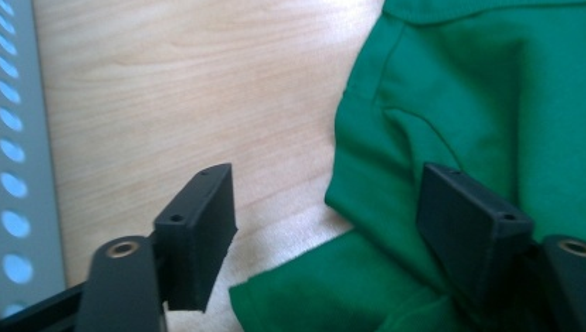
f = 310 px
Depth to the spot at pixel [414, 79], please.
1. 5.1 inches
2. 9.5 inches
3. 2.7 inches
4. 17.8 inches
1. 5.1 inches
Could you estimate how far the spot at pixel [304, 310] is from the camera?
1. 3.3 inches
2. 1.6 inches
1. 3.3 inches
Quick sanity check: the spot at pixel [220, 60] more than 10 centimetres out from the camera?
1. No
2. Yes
2. Yes
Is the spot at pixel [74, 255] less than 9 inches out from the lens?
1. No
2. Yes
2. Yes
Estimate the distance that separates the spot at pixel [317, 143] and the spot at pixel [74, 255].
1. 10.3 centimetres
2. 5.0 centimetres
1. 10.3 centimetres
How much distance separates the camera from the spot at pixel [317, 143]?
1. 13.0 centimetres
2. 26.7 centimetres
1. 13.0 centimetres
